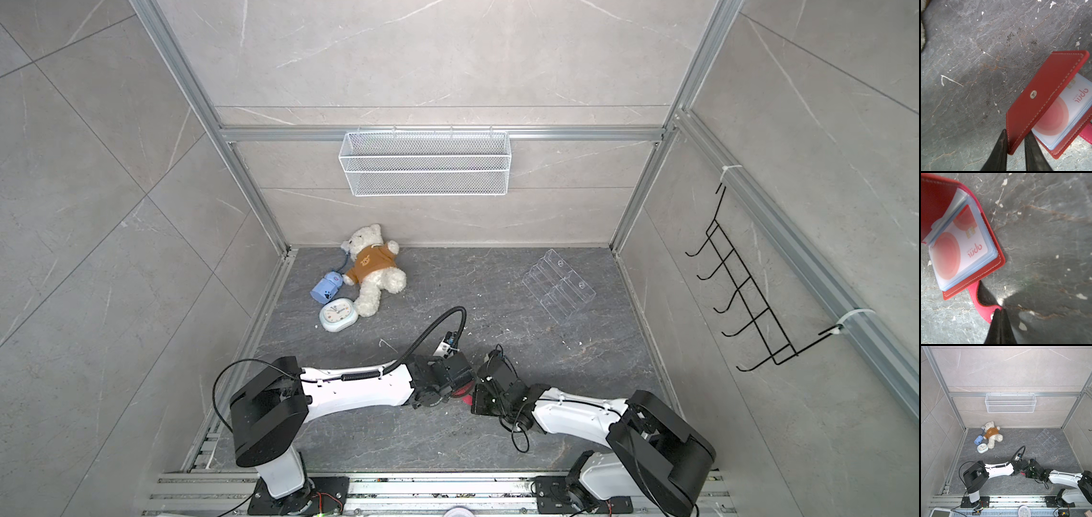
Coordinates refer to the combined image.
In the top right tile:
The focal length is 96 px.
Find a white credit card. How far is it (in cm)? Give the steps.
Pixel: (1064, 109)
Opposite edges: (1041, 141), (1090, 81)
Apparent size = √((1090 − 1041)² + (141 − 81)²) = 77 px
True size ≈ 9.7 cm
Depth = focal length × true size / apparent size = 96 × 9.7 / 77 = 12.1 cm
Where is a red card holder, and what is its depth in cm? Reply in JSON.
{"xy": [1050, 91], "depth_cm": 7.9}
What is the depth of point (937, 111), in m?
0.21
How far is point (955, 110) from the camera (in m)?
0.19
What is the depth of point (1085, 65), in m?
0.13
